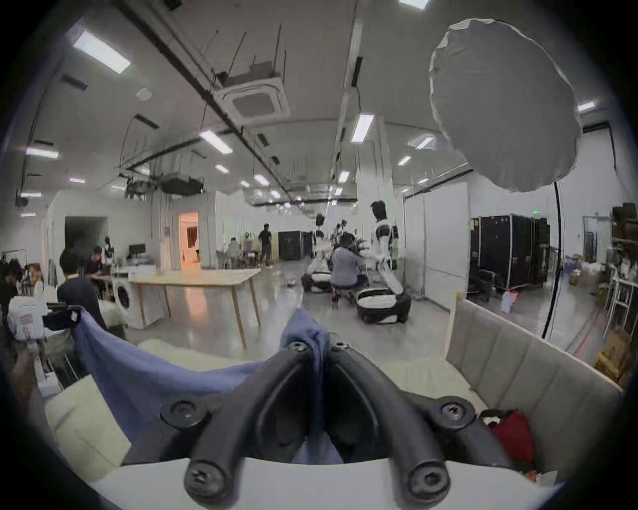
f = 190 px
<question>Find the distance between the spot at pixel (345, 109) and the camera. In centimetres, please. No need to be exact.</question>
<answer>Roughly 359 cm</answer>
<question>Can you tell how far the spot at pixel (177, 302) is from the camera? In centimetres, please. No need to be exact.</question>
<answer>Roughly 306 cm</answer>
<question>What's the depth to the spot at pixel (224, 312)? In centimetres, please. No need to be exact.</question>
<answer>Roughly 284 cm</answer>
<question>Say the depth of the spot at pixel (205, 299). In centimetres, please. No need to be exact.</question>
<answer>Roughly 344 cm</answer>
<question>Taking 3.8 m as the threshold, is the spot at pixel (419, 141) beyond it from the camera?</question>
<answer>Yes</answer>
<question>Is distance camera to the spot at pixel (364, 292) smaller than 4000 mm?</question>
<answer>Yes</answer>
